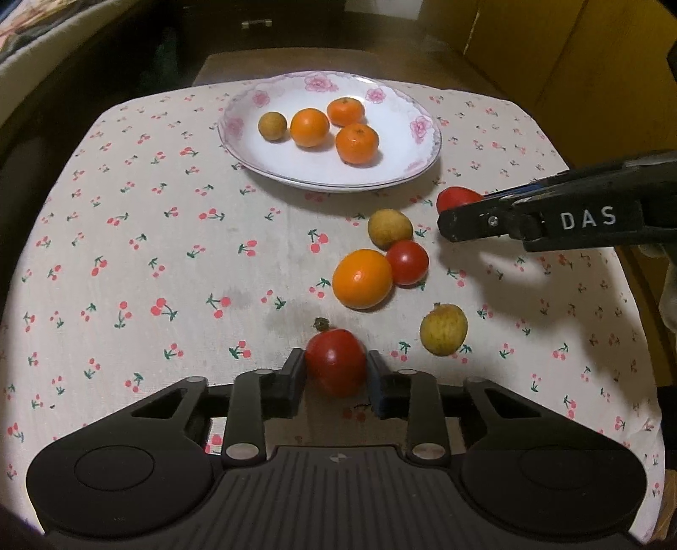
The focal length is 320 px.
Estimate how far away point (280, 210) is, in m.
0.225
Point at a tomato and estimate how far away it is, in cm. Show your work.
Position in the image: (407, 258)
Edge pixels: (402, 241), (415, 283)
Apparent span = √((415 − 402)² + (283 − 241)²) = 44 px
Physical span ≈ 2.8 cm
Depth = focal length × physical span / apparent span = 320 × 2.8 / 44 = 20.4 cm
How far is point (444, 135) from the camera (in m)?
0.300
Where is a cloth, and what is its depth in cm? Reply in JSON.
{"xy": [165, 262], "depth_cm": 19.3}
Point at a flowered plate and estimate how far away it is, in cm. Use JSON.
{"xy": [410, 134], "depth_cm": 26.5}
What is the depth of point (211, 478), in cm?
5.1
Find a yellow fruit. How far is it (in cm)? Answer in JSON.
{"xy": [443, 331], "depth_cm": 17.1}
